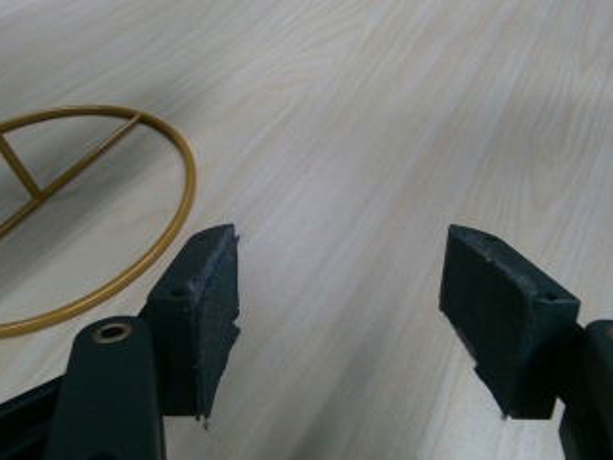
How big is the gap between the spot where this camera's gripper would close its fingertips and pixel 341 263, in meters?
0.083

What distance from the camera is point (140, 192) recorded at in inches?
8.81

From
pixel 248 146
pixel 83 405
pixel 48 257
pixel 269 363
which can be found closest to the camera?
pixel 83 405

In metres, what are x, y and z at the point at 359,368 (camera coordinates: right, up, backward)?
(0.021, -0.055, -0.163)

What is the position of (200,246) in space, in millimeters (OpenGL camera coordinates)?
(-23, -3, -89)

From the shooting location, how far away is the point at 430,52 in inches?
12.40

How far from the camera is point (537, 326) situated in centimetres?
7.2

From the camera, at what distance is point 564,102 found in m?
0.275

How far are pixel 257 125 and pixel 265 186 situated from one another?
54 mm

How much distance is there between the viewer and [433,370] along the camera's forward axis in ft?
0.532

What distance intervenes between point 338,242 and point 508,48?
0.234 m

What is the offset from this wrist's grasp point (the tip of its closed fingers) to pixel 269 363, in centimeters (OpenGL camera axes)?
(-2.5, -4.6, -5.2)

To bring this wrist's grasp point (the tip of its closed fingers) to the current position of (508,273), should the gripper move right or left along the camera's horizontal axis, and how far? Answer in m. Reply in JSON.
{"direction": "right", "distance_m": 0.029}

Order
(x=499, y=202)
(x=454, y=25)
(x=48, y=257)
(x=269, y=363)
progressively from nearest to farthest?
(x=269, y=363) → (x=48, y=257) → (x=499, y=202) → (x=454, y=25)

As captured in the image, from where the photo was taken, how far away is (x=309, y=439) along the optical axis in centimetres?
14.7

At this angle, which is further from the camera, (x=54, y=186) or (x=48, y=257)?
(x=54, y=186)

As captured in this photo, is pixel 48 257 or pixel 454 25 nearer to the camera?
pixel 48 257

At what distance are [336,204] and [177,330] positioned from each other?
0.510ft

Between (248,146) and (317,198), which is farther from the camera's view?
(248,146)

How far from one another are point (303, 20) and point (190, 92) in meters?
0.132

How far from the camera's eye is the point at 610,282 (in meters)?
0.187

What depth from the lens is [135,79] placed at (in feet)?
0.960

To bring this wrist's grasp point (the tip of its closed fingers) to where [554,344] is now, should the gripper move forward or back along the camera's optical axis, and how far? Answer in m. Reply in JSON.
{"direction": "back", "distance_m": 0.040}

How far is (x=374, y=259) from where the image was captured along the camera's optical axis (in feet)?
0.642

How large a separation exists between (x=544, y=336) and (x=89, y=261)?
0.623 feet

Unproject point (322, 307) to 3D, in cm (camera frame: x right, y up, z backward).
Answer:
(0.7, -3.4, -18.0)

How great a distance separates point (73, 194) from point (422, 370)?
19.6 cm
